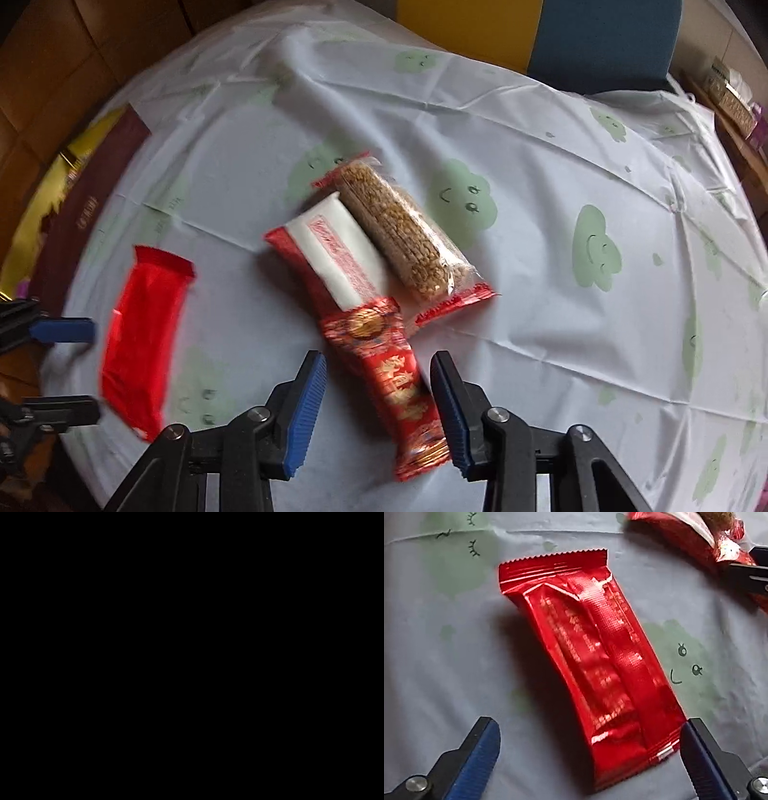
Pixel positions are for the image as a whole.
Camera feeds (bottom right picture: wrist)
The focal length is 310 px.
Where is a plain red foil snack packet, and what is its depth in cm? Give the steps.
Position in the image: (592, 659)
Edges: (546, 555), (647, 768)
Apparent size = √((647 − 546)² + (768 − 555)²) = 236 px
Physical size ≈ 11.6 cm
Depth = focal length × physical size ÷ apparent size = 310 × 11.6 ÷ 236 = 15.2 cm
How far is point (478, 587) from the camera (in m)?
0.148
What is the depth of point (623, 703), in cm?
13.7
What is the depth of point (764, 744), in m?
0.177
